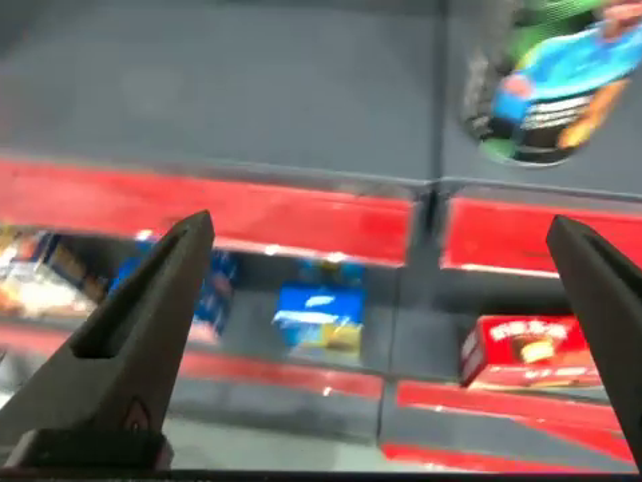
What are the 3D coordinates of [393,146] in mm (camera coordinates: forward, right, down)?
(229, 39, -50)

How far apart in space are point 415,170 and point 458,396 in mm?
416

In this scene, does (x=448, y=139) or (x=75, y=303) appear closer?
(x=448, y=139)

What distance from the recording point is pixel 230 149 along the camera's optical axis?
239 millimetres

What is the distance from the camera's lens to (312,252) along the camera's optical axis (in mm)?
242

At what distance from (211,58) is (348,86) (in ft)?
0.294

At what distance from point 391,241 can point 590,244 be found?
130 millimetres

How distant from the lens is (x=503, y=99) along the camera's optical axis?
0.188 m

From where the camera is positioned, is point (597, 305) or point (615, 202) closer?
point (597, 305)

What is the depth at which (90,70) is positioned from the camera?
28.1 centimetres

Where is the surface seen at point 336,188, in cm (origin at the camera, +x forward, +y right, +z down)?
(22.5, 0.8, -2.7)

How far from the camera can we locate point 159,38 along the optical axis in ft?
0.952

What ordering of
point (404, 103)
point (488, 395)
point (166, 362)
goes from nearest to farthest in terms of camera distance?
point (166, 362), point (404, 103), point (488, 395)

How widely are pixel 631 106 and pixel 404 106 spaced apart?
12.4 cm

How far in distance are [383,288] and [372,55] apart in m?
0.385

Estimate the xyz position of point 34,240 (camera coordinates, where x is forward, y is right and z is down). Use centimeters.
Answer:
(51.8, -32.4, -0.1)

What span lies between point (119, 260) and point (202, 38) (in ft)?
1.384

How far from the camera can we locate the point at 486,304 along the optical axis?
57.4 cm

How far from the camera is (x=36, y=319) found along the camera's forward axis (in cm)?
60.8

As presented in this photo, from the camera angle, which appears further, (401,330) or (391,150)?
(401,330)

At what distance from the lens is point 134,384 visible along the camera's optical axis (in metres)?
0.080

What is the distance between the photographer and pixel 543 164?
210 mm

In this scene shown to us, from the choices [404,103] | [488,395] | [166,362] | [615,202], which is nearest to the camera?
[166,362]
